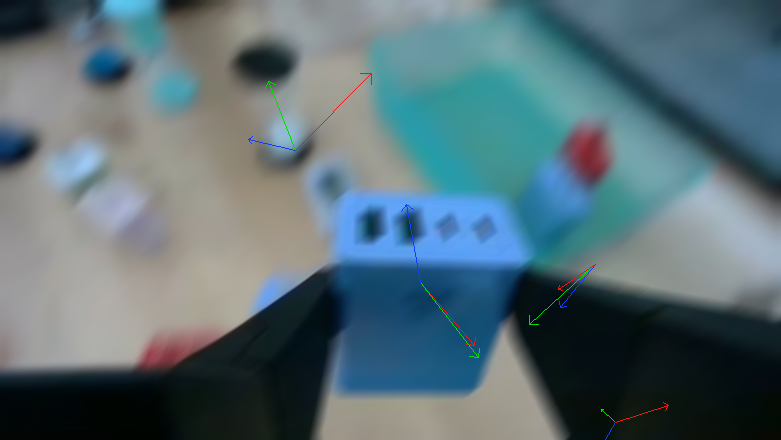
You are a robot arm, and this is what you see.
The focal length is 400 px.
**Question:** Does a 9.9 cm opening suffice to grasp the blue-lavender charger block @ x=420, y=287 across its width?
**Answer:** Yes

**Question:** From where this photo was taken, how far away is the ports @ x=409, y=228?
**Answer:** 9.6 cm

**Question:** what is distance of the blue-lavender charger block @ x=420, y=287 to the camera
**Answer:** 9.0 cm

